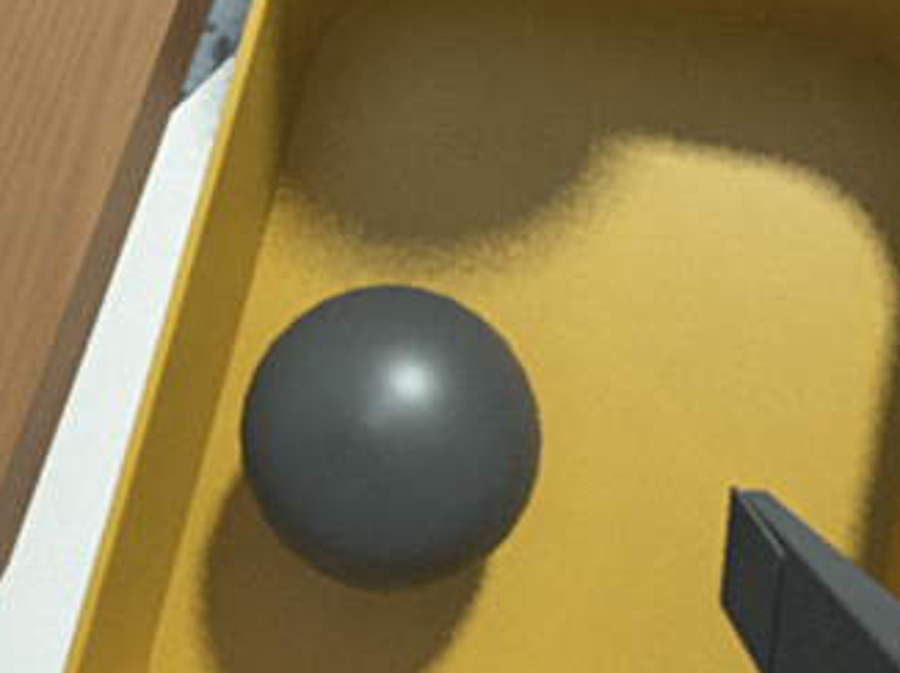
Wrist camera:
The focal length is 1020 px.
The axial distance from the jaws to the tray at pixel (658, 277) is 77mm.
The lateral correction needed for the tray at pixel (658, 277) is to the right.
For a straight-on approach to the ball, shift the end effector 8mm right and 2mm up.
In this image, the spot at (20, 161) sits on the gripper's left.
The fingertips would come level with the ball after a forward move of 25mm.
